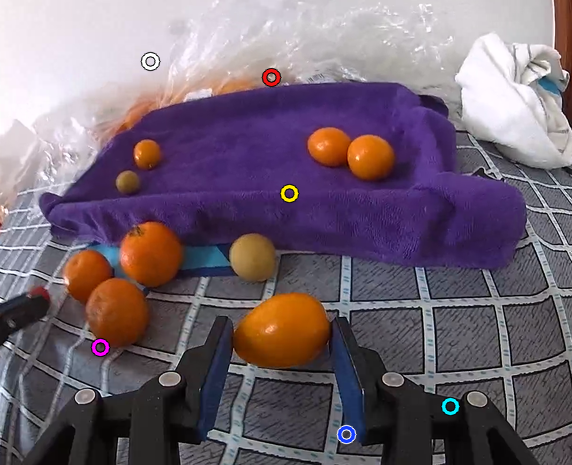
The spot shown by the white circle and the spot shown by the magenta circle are 19.5 inches apart.
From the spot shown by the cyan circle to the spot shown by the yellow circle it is 5.0 inches.
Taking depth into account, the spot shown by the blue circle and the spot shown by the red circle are 15.3 inches apart.
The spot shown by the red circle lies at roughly 13.8 inches from the camera.
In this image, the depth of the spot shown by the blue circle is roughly 3.9 inches.
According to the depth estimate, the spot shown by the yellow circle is 6.3 inches from the camera.
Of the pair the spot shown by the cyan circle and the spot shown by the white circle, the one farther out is the spot shown by the white circle.
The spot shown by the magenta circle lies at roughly 5.7 inches from the camera.
